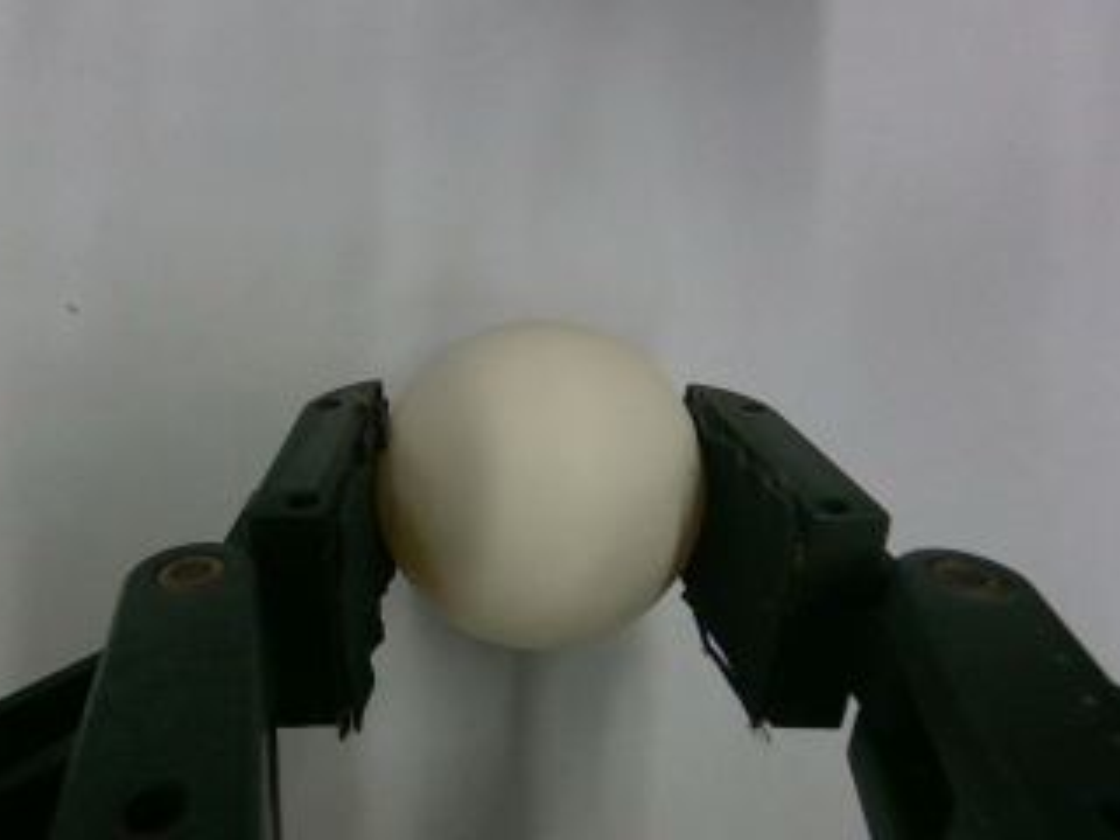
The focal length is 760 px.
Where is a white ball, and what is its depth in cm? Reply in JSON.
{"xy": [540, 474], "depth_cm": 7.2}
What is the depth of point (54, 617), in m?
0.123
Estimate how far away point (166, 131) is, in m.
0.126
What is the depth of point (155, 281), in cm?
12.5
